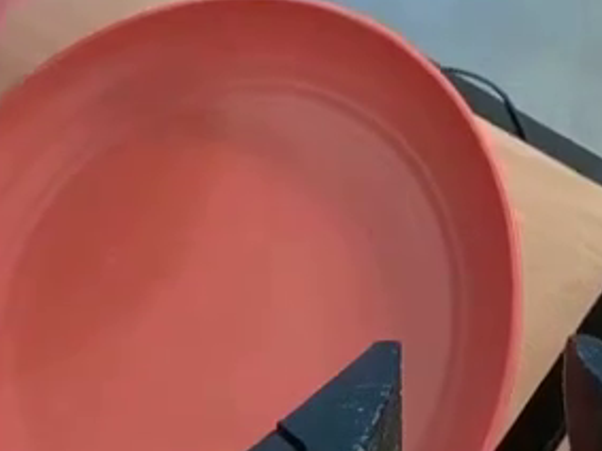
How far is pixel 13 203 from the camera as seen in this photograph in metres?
0.243

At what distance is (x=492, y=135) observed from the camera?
24.6 centimetres

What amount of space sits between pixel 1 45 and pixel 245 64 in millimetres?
156

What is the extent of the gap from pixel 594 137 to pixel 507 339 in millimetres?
1269

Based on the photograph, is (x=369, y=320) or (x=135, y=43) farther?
(x=135, y=43)

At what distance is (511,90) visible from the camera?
54.50 inches

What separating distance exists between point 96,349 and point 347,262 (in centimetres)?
8.3

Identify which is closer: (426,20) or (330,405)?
(330,405)

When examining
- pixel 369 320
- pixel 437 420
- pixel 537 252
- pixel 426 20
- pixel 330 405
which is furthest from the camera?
pixel 426 20

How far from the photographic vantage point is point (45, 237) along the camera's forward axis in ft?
0.795

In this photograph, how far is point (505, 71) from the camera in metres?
1.405

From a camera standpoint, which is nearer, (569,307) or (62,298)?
(569,307)

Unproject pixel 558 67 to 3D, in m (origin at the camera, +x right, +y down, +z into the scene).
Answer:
(0.532, -0.329, 1.369)

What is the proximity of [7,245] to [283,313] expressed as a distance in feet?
0.318

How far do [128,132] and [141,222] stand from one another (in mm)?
31

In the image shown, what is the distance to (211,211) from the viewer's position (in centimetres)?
22.8

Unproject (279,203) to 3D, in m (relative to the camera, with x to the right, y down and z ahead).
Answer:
(-0.006, -0.007, 0.221)

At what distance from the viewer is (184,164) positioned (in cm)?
23.5

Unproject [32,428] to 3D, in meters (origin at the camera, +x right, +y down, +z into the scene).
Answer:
(-0.079, 0.061, 0.220)

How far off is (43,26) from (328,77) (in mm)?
170

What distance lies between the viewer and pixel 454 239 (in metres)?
0.182

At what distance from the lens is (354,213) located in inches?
8.16

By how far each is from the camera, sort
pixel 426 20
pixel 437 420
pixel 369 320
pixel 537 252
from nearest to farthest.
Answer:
pixel 437 420
pixel 369 320
pixel 537 252
pixel 426 20
